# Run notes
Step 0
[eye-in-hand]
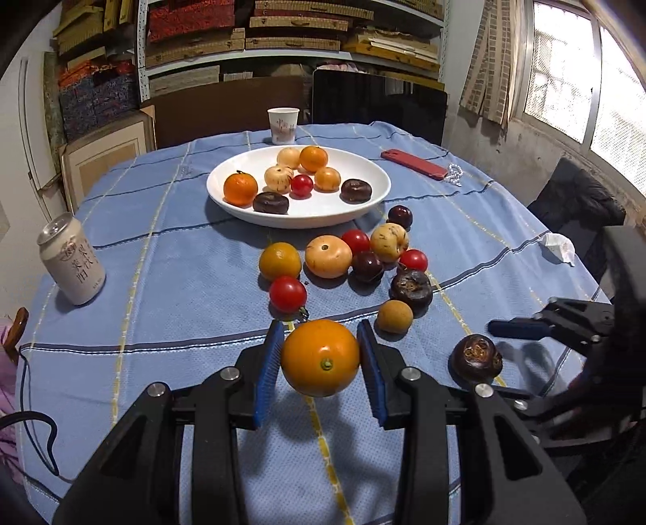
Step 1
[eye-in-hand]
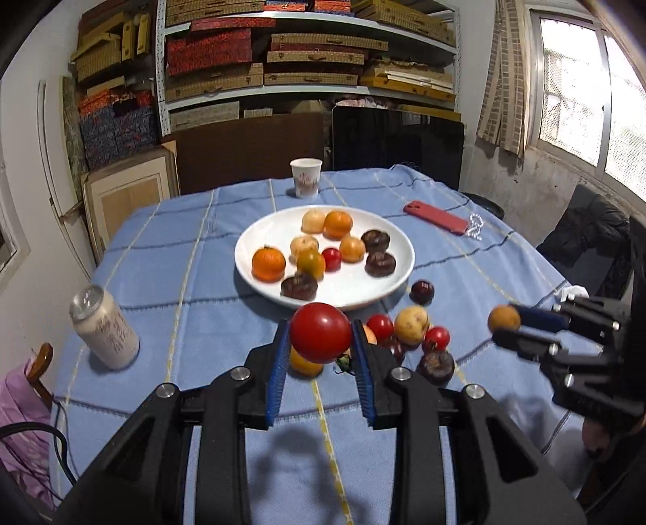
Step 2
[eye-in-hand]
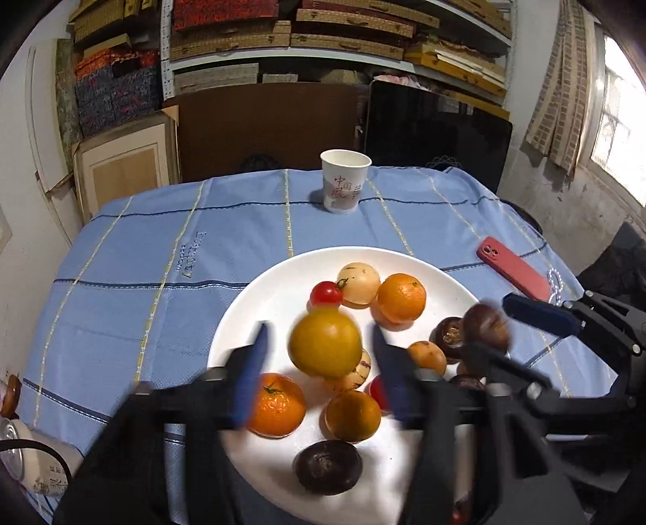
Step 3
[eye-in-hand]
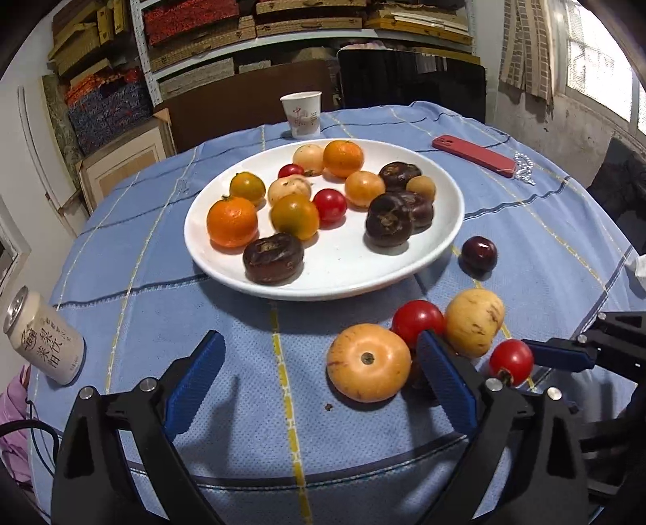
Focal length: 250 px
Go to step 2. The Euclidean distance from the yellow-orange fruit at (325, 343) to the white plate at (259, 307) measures 12.5 cm.
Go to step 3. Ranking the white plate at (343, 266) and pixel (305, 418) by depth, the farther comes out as the white plate at (343, 266).
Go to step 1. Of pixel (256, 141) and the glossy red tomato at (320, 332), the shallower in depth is the glossy red tomato at (320, 332).
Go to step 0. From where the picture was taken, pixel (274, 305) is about 19.4 cm away.
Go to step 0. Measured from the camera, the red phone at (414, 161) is 47.9 cm away.
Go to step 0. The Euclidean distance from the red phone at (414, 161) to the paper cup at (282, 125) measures 29.8 cm.
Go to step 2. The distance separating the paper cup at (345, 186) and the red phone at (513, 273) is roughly 28.4 cm.
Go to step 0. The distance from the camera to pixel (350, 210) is 24.9 cm.
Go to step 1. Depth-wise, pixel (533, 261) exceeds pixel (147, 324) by 8.7 cm.
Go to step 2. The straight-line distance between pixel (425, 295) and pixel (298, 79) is 115.1 cm.
